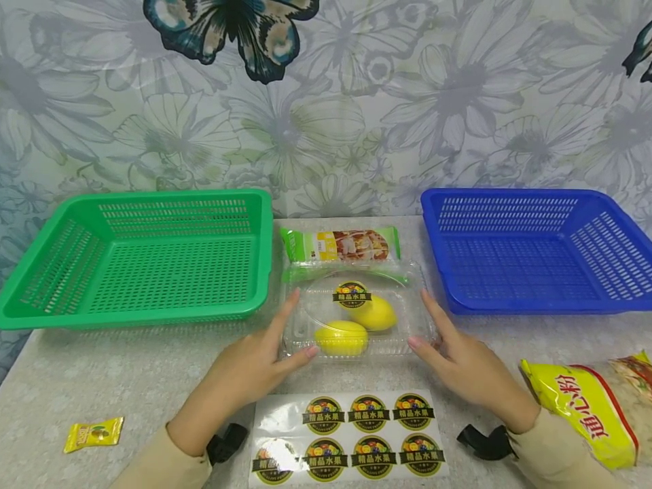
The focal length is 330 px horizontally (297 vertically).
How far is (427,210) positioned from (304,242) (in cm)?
21.9

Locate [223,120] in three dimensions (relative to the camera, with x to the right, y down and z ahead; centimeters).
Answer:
(-15.8, -21.3, 50.4)

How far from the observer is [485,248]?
0.618 m

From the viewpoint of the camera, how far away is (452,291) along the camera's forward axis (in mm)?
549

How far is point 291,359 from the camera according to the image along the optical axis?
389 millimetres

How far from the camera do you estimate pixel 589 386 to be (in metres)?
0.414

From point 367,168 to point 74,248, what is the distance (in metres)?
0.513

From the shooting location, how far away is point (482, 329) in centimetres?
51.5

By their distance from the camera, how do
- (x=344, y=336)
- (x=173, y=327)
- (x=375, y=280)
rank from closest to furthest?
1. (x=344, y=336)
2. (x=173, y=327)
3. (x=375, y=280)

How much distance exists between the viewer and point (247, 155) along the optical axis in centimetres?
56.6

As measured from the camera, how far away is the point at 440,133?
1.693 feet

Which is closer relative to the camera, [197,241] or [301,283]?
[301,283]

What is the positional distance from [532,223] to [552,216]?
0.125 ft

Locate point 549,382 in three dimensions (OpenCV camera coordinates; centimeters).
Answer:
(29.4, 20.3, 42.6)

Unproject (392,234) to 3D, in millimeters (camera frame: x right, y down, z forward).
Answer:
(128, -22, 620)

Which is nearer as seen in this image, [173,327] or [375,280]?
[173,327]

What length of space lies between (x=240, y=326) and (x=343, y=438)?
225mm

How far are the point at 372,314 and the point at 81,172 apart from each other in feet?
1.804

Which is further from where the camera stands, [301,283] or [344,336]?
[301,283]

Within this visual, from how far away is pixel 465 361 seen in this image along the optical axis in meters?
0.378

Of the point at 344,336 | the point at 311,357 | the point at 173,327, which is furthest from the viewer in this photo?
the point at 173,327

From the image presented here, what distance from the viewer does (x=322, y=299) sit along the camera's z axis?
554 millimetres

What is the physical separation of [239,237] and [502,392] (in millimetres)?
489
